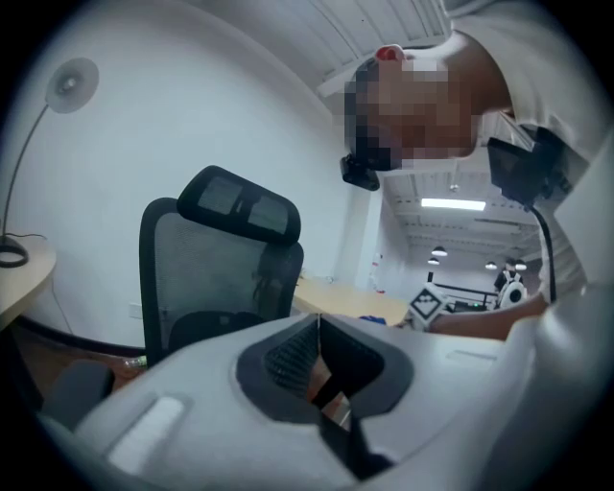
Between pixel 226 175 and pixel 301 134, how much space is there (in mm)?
1170

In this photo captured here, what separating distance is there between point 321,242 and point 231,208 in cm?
113.9

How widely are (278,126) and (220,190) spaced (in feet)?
3.411

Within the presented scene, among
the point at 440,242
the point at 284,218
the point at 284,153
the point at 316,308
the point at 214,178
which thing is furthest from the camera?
the point at 440,242

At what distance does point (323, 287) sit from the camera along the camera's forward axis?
0.985 m

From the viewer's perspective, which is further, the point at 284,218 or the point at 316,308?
the point at 316,308

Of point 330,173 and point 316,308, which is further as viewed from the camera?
point 330,173

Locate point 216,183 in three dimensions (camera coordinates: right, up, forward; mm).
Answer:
(-205, 137, 277)

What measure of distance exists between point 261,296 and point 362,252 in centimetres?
143.9

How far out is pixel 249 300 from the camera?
14.12 inches

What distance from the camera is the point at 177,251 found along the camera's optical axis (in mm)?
247

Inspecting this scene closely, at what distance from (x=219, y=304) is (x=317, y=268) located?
1113 millimetres

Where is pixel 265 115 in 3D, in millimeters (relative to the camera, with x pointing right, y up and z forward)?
(-322, 964, 840)

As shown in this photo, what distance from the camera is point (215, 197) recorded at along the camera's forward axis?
0.279 m

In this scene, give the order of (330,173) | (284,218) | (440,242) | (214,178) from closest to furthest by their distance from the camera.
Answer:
(214,178), (284,218), (330,173), (440,242)

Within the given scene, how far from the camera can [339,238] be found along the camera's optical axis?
5.270 ft

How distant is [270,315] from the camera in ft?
1.283

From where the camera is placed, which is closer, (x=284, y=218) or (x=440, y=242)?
(x=284, y=218)

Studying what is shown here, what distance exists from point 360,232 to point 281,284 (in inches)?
57.41

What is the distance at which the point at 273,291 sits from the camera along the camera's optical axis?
40.3 centimetres

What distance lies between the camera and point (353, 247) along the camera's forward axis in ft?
5.451

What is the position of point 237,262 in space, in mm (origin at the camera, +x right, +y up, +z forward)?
(-177, -44, 339)

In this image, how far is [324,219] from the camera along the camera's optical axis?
1414 millimetres
